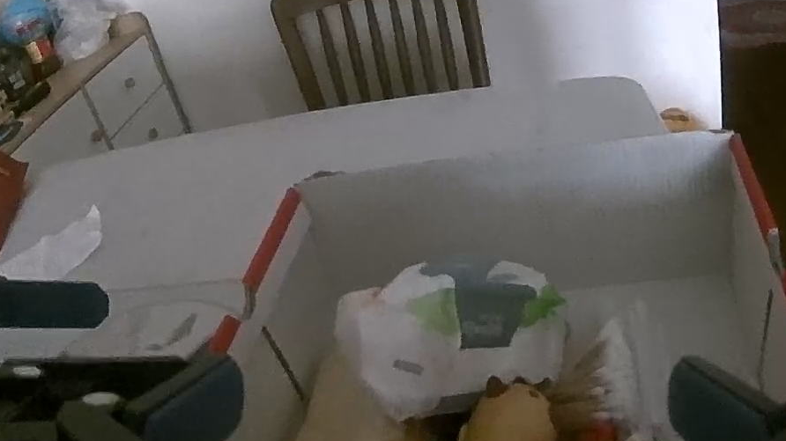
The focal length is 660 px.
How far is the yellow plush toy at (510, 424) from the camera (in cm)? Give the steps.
Physical size ≈ 4.3 cm
Opposite edges: (464, 424), (554, 424)
Apparent size = 554 - 464 = 90 px
Distance from the camera = focal length * physical size / apparent size = 660 * 4.3 / 90 = 31.5 cm
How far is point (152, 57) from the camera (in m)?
1.40
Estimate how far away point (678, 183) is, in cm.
37.9
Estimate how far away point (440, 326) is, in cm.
29.9
